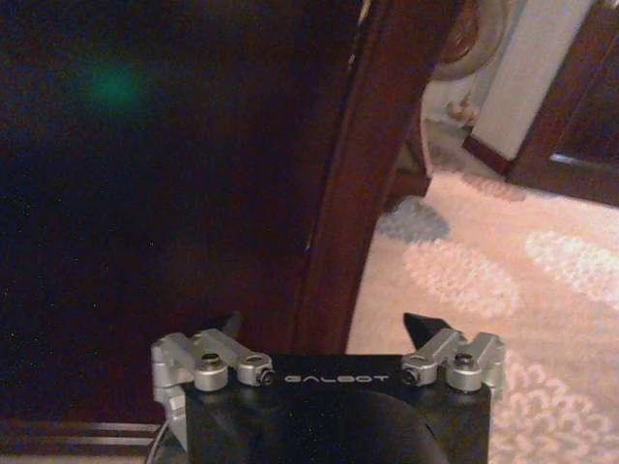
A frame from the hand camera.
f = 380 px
Q: Depth to point <535, 354>, please.
(A) 43.8 cm
(B) 84.2 cm
(C) 161.8 cm
A: B
Q: I want to know how far point <358, 175> is from the camera.
(A) 38.3 cm
(B) 22.9 cm
(C) 107.1 cm
(D) 64.0 cm
A: A
Q: Distance of point <454, 282> from the lens?
(A) 926.9 cm
(B) 102.5 cm
(C) 213.6 cm
(D) 444.9 cm
A: B
Q: Estimate the distance between the camera and point <466, 222>.
(A) 278.2 cm
(B) 66.8 cm
(C) 136.3 cm
(D) 32.7 cm
A: C
